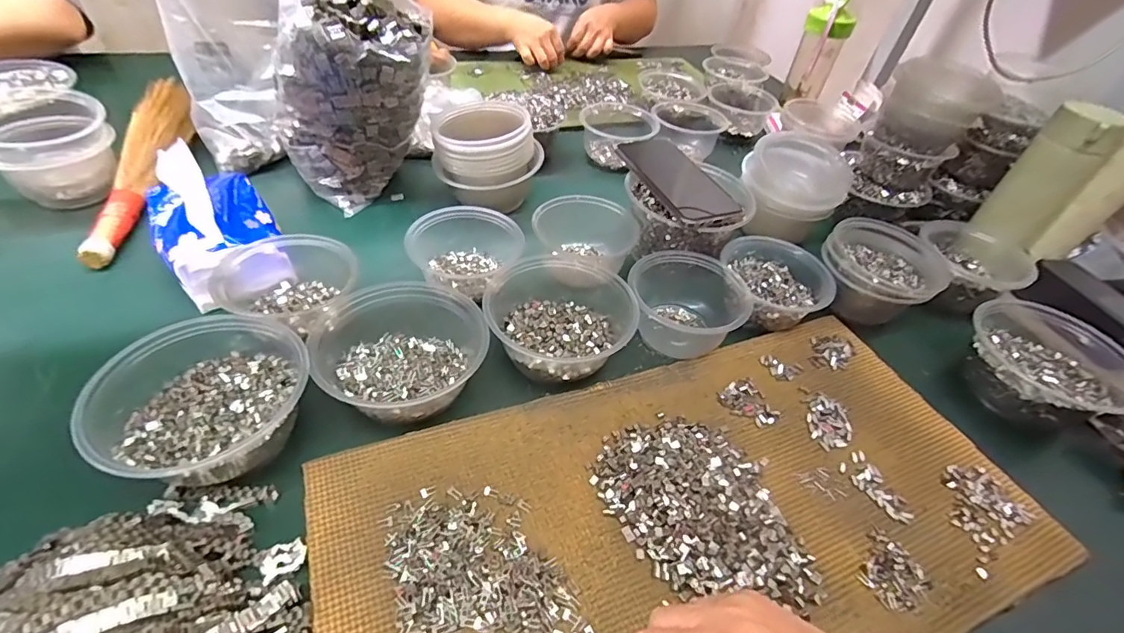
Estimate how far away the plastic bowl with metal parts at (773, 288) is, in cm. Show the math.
Opposite edges: (743, 236), (788, 329)
Physical span ~ 11.1 cm
Span in pixels = sqrt((788 - 743)**2 + (329 - 236)**2) = 103 px
Focal length ~ 500 px
Depth = focal length * physical span / span in pixels = 500 * 11.1 / 103 = 53.9 cm
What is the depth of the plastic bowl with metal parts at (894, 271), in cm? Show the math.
Opposite edges: (829, 270), (950, 270)
Physical span ~ 13.3 cm
Span in pixels = 950 - 829 = 121 px
Depth = focal length * physical span / span in pixels = 500 * 13.3 / 121 = 55.0 cm
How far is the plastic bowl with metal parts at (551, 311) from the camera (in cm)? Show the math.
Opposite edges: (483, 314), (639, 314)
Physical span ~ 14.8 cm
Span in pixels = 639 - 483 = 156 px
Depth = focal length * physical span / span in pixels = 500 * 14.8 / 156 = 47.4 cm
